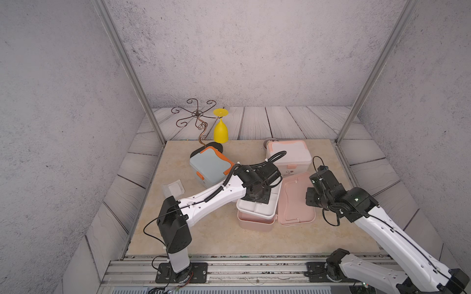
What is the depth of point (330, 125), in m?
1.187
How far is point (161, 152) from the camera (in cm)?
123.3
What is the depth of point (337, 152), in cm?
120.0
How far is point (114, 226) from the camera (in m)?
0.796
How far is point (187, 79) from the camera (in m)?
0.952
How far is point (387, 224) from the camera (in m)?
0.440
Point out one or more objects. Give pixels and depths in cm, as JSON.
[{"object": "brown wire glass rack", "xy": [198, 114], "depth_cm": 92.4}, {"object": "yellow plastic wine glass", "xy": [221, 134], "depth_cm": 98.3}, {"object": "grey round object behind box", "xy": [265, 140], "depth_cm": 114.6}]
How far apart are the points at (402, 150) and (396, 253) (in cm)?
53.7
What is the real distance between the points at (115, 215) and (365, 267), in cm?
95.4
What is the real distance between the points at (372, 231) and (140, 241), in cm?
88.6
